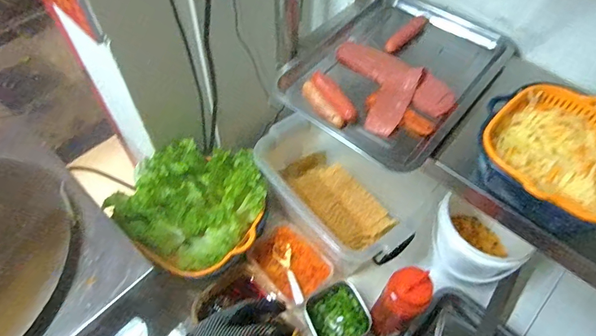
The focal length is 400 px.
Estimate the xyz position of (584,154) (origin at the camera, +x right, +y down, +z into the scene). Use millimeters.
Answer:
(348, -17, 497)

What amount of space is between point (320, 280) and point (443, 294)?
242 mm

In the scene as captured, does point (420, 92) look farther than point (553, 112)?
Yes

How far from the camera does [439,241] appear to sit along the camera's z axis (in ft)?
2.497

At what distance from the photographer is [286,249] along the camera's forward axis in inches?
33.02

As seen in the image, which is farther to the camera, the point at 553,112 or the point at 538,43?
the point at 538,43

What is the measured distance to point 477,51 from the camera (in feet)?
2.257

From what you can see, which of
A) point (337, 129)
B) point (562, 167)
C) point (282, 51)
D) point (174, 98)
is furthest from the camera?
point (174, 98)

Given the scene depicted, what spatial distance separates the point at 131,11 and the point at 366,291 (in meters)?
0.657

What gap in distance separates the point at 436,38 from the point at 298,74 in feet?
0.868

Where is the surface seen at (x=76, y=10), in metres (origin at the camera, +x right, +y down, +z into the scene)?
(-0.321, -0.228, 0.577)

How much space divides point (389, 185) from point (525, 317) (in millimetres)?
363

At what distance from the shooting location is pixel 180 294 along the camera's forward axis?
0.729 meters

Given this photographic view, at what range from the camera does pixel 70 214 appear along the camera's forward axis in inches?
26.13

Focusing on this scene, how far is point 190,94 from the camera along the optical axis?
887 millimetres

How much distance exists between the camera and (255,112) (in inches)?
35.48

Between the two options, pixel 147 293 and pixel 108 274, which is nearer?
pixel 108 274

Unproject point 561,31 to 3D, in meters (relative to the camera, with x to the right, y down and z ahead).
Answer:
(0.407, -0.210, 0.634)

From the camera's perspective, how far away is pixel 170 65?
0.818m

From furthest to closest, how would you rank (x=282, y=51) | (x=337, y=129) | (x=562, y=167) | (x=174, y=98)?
1. (x=174, y=98)
2. (x=282, y=51)
3. (x=337, y=129)
4. (x=562, y=167)

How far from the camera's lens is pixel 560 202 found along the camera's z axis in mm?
444

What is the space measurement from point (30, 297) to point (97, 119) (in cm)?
229.3

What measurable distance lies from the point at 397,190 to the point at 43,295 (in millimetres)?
666
